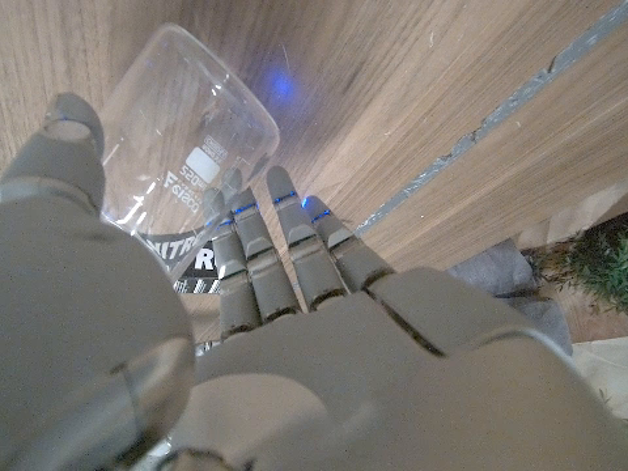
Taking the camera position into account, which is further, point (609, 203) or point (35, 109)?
point (609, 203)

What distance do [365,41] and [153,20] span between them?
0.382 feet

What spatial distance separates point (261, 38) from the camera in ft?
0.528

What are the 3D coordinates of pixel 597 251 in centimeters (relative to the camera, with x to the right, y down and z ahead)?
(33.7, 1.9, 40.3)

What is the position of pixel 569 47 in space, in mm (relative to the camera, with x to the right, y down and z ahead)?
(166, -114, 221)

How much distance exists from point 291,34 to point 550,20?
0.521 ft

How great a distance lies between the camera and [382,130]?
0.790 feet

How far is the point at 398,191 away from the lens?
1.040 feet

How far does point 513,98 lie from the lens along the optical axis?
0.813ft

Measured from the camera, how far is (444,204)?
0.361 metres

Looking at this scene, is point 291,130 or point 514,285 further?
point 514,285

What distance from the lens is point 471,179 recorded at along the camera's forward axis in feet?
1.077

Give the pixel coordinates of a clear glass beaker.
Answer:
(178, 144)

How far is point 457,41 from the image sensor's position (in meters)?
0.195

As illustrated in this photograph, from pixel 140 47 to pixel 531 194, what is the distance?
1.384 ft

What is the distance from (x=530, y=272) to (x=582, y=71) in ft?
0.952

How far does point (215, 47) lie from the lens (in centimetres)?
15.8

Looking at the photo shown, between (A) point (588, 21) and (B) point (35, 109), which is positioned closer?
(B) point (35, 109)
